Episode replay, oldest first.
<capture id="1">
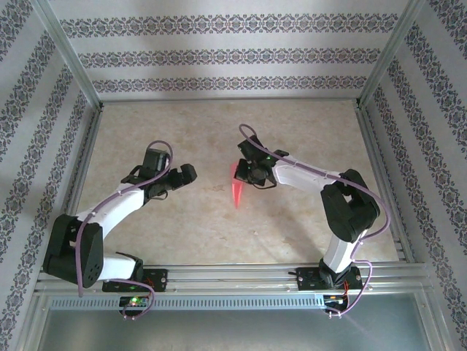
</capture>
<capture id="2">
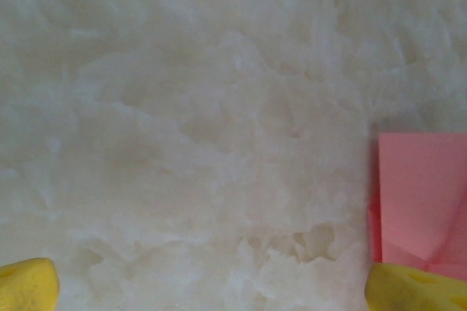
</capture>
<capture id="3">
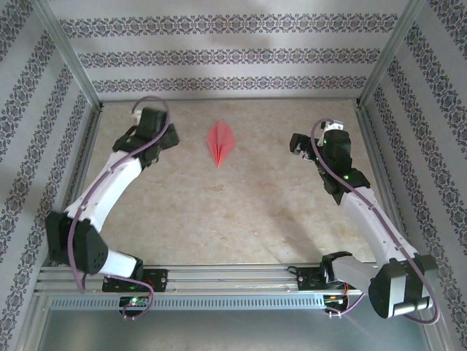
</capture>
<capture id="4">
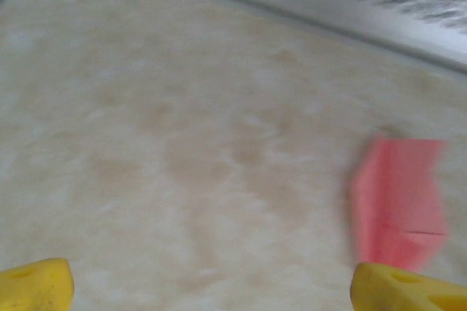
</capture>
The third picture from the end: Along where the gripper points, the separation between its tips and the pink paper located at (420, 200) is 0.131 m.
